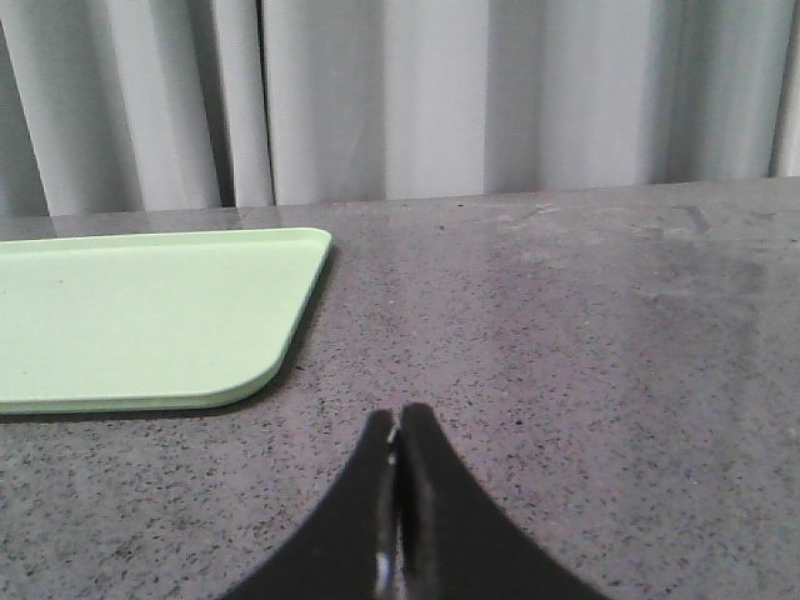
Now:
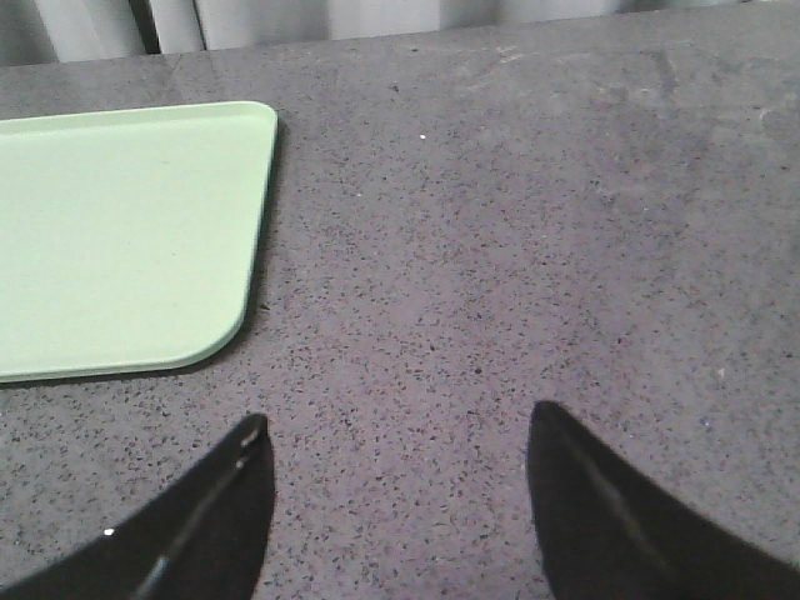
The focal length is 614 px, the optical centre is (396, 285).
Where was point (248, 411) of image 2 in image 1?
[270, 447]
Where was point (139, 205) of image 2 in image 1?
[194, 296]
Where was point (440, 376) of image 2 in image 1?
[478, 425]
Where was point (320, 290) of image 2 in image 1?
[357, 357]
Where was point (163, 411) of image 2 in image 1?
[182, 445]
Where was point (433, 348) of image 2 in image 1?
[470, 403]
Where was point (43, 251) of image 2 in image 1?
[96, 325]
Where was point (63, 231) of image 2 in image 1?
[119, 312]
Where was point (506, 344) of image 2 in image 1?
[550, 402]
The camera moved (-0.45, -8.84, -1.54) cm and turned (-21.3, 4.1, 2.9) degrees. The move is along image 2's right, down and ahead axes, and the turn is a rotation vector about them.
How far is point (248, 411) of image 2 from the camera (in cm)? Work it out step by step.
In image 1: (270, 447)
Lens distortion: small
Without the rotation = (270, 447) rotated by (21.3, -4.1, -2.9) degrees = (230, 223)
Parallax in y = 223 - 411 = -188 px
Pixels from centre = 223 - 285 = -62 px
Depth = (focal length * move down - pixels from centre * move ahead) / parallax = (614 * (-8.84) - (-62) * (-1.54)) / (-188) = (-5427.76 - 95.48) / (-188) = -5523.24 / (-188) = 29.4 cm
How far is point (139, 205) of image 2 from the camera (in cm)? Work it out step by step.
In image 1: (194, 296)
Lens distortion: small
Without the rotation = (194, 296) rotated by (21.3, -4.1, -2.9) degrees = (124, 68)
Parallax in y = 68 - 205 = -137 px
Pixels from centre = 68 - 285 = -217 px
Depth = (focal length * move down - pixels from centre * move ahead) / parallax = (614 * (-8.84) - (-217) * (-1.54)) / (-137) = (-5427.76 - 334.18) / (-137) = -5761.94 / (-137) = 42.1 cm
